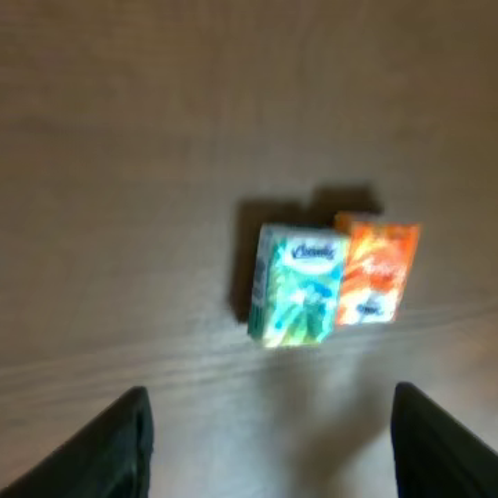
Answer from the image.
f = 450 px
jaw tip to the green tissue pack distance (inches)	6.7
